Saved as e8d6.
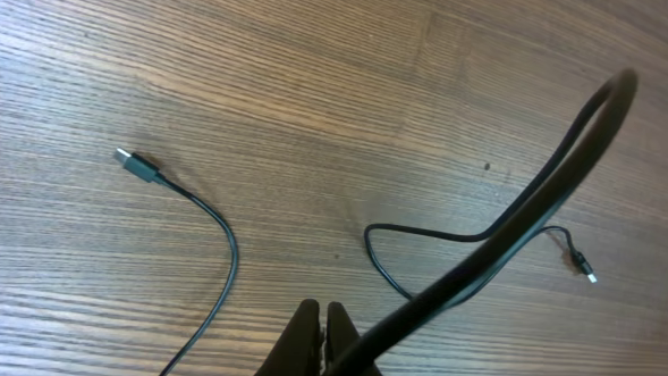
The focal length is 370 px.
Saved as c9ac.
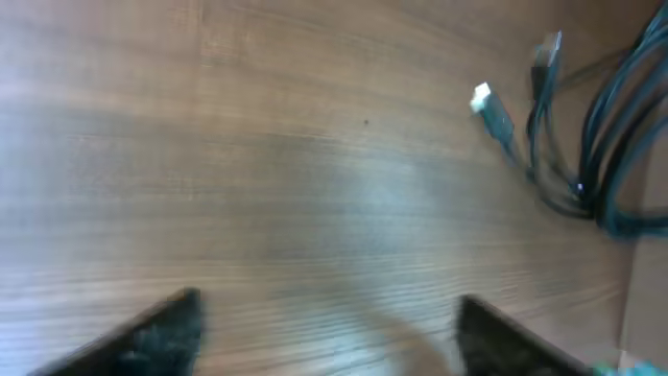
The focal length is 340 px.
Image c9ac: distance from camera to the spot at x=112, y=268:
27.1 cm.
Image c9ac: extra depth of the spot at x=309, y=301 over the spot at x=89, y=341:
9.5 cm.
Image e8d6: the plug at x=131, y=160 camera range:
20.1 cm.
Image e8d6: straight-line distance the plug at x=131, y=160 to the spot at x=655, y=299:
49.0 cm.
